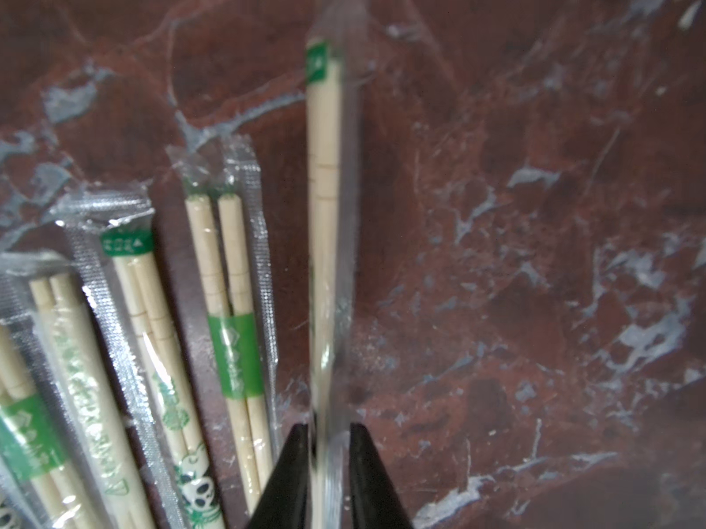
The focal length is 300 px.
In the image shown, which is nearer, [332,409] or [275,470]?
[275,470]

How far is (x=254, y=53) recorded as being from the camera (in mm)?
68

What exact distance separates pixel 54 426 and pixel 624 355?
0.642 feet

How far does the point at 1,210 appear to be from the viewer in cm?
6.7

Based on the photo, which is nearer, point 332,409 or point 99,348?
point 99,348

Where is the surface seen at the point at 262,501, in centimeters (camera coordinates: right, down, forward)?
(-2.0, 4.8, 6.3)

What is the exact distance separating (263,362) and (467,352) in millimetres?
69

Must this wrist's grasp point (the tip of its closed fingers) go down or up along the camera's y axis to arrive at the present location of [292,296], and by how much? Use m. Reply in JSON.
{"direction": "up", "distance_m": 0.042}

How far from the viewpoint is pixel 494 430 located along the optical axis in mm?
121

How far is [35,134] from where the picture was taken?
0.210 ft

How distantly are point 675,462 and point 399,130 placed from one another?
0.185 metres

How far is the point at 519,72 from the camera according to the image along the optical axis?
3.14 inches

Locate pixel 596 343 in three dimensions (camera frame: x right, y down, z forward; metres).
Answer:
(0.086, 0.026, 0.114)

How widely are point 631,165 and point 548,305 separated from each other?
0.144 ft

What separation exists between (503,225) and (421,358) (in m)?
0.047

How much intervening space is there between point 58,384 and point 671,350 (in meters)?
0.208

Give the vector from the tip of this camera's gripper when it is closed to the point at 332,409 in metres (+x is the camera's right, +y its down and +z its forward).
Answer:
(0.000, -0.004, 0.009)

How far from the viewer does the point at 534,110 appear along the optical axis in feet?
0.274

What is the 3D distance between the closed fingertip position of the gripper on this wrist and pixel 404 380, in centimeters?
3.1

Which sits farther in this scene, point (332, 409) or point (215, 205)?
point (332, 409)

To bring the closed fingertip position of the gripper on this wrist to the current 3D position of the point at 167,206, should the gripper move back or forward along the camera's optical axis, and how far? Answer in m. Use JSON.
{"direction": "back", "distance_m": 0.021}

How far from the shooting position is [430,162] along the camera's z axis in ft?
0.272

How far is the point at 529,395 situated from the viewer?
11.7 cm

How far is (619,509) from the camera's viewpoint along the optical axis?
151mm

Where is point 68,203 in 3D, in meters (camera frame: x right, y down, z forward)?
(-0.073, -0.014, 0.070)
